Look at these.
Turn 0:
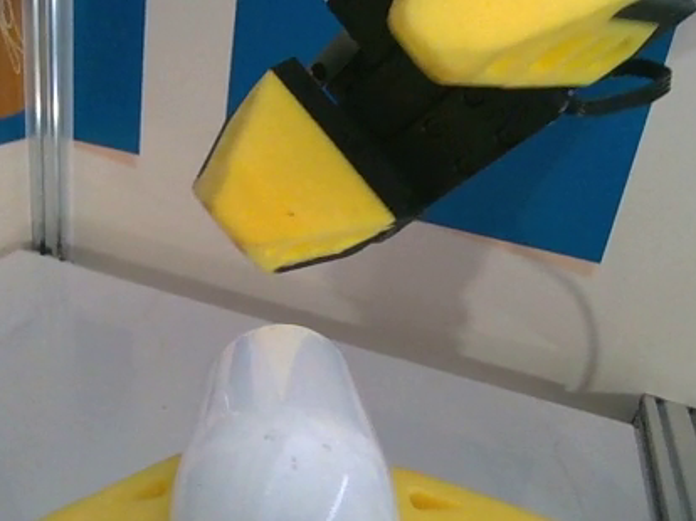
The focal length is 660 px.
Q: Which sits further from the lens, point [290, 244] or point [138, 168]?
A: point [138, 168]
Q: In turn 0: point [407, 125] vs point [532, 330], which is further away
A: point [532, 330]
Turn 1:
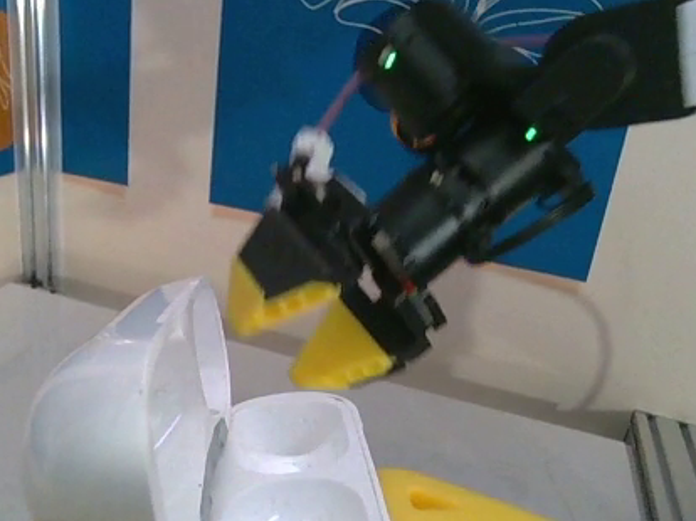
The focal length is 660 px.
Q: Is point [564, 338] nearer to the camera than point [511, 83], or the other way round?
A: point [511, 83]
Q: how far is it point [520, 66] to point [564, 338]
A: 0.412 m
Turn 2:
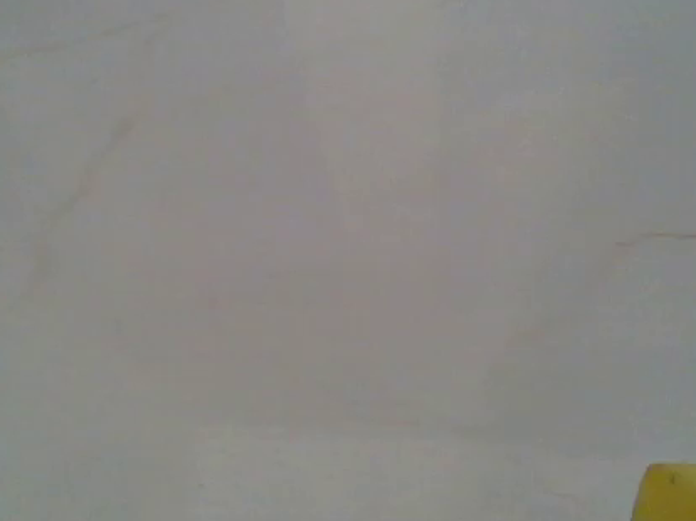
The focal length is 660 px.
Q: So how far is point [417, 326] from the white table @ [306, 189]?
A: 0.073 m
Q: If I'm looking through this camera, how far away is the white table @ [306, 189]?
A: 0.263 m
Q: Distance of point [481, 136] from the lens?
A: 0.267 m
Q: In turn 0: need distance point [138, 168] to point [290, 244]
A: 0.680 m
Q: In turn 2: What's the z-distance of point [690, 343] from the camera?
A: 0.218 m
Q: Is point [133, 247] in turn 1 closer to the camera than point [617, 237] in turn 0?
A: no
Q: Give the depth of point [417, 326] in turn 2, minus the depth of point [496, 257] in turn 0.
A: -0.469 m
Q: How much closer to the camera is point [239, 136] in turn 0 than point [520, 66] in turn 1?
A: 0.186 m
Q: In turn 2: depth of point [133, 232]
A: 0.261 m
